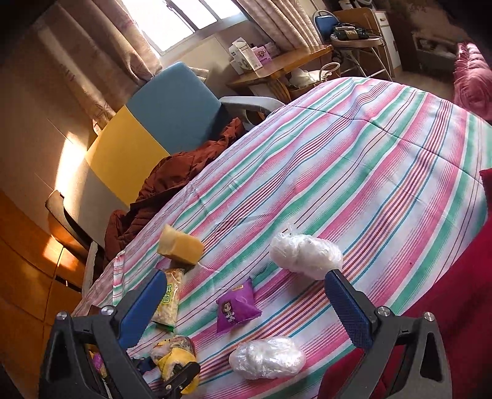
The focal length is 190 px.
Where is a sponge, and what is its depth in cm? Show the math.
Location: (176, 245)
Edge pixels: (174, 260), (186, 233)
Size in pixels = sqrt((186 - 174)^2 + (260 - 233)^2) = 30 px
True size: about 4.5 cm
Distance = focal length * true size / size in pixels = 190 * 4.5 / 30 = 28.5 cm
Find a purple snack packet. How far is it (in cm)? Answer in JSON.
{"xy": [236, 304], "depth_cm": 18.0}
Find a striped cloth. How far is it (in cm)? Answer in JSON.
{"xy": [373, 166], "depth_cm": 21.3}
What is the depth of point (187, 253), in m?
0.28
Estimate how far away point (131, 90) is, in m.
0.76
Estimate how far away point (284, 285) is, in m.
0.20
